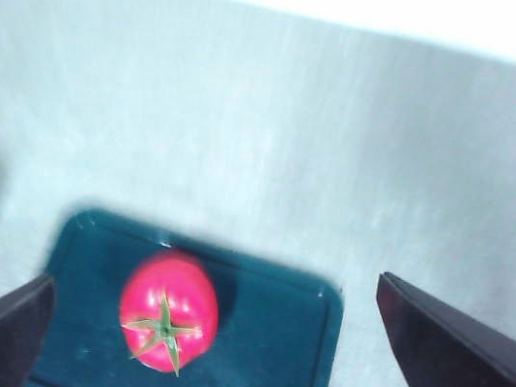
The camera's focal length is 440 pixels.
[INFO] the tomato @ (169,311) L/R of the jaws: Left.
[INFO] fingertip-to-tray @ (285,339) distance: 28 centimetres.
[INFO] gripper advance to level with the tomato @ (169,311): 16 centimetres.
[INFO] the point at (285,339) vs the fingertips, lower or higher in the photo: Lower.
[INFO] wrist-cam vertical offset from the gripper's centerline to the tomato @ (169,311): Down: 13 centimetres.
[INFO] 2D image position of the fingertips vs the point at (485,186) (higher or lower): Lower.
